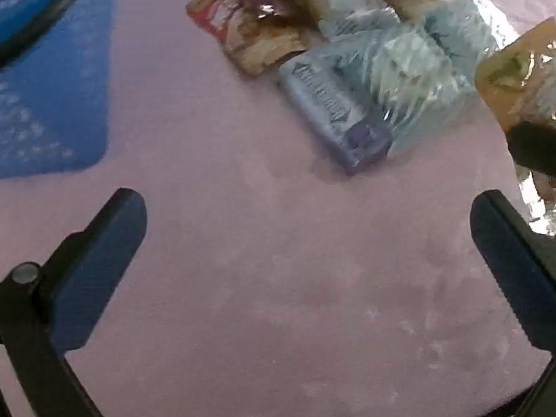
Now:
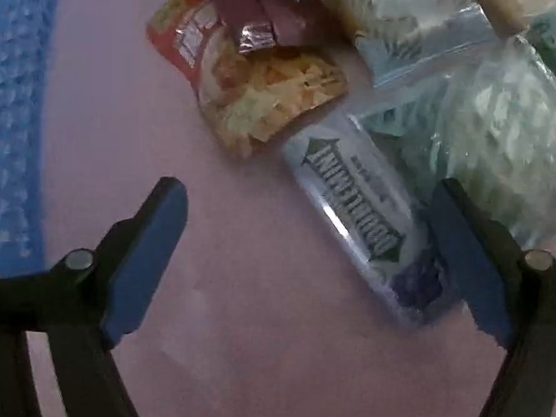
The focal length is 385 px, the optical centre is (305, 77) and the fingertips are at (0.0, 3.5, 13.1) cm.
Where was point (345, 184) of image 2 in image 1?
[317, 83]
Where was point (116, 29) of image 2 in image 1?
[162, 9]
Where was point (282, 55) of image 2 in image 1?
[277, 24]
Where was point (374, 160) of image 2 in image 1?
[331, 75]
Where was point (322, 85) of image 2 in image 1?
[300, 42]
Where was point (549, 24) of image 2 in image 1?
[435, 18]
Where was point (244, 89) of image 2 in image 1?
[257, 39]
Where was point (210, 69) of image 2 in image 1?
[235, 29]
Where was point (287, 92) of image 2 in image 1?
[282, 41]
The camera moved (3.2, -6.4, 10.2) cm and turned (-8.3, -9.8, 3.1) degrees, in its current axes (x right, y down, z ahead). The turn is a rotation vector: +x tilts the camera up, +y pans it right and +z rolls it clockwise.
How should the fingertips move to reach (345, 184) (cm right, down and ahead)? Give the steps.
Match in image 1: (317, 83)
Lens distortion: small
Corrected for the turn = (317, 83) rotated by (8.3, 9.8, -3.1) degrees = (383, 24)
Disparity in y = 24 - 184 = -160 px
Pixels from centre = 24 - 77 = -53 px
Depth = (focal length * move down - pixels from centre * move ahead) / disparity = (385 * (-6.4) - (-53) * 10.2) / (-160) = (-2464 - (-540.6)) / (-160) = -1923.4 / (-160) = 12.0 cm
Right of the camera: about 1.3 cm
Down from the camera: about 3.5 cm
Offset = (right, down, depth) - fingertips = (1.3, 3.5, 12.0) - (0.0, 3.5, 13.1) = (1.3, 0.0, -1.1) cm
Between the fingers? yes
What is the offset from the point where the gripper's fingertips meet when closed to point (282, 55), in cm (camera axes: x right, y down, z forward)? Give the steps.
Match in image 1: (277, 24)
Lens distortion: small
Corrected for the turn = (277, 24) rotated by (8.3, 9.8, -3.1) degrees = (339, -35)
Disparity in y = -35 - 55 = -90 px
Pixels from centre = -35 - 77 = -112 px
Depth = (focal length * move down - pixels from centre * move ahead) / disparity = (385 * (-6.4) - (-112) * 10.2) / (-90) = (-2464 - (-1142.4)) / (-90) = -1321.6 / (-90) = 14.7 cm
Right of the camera = (x - centre x) * depth / focal length = (282 - 305) * 14.7 / 385 = -0.9 cm
Down from the camera = (y - centre y) * depth / focal length = (55 - 77) * 14.7 / 385 = -0.8 cm
Offset = (right, down, depth) - fingertips = (-0.9, -0.8, 14.7) - (0.0, 3.5, 13.1) = (-0.9, -4.3, 1.6) cm
Between the fingers? no
